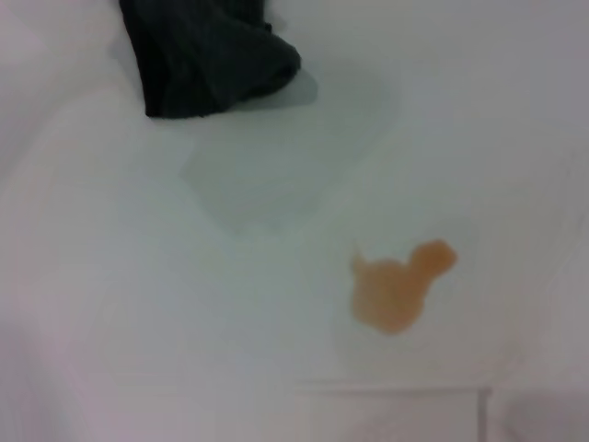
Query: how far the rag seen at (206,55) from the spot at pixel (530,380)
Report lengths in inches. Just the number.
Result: 9.0
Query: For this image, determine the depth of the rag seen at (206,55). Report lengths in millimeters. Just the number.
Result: 305
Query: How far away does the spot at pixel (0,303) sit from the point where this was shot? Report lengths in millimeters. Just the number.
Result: 279
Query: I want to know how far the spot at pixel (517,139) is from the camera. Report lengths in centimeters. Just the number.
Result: 29.0
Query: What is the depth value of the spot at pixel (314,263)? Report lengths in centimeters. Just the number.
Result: 27.1
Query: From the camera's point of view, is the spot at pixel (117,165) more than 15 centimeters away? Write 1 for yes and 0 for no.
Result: 1
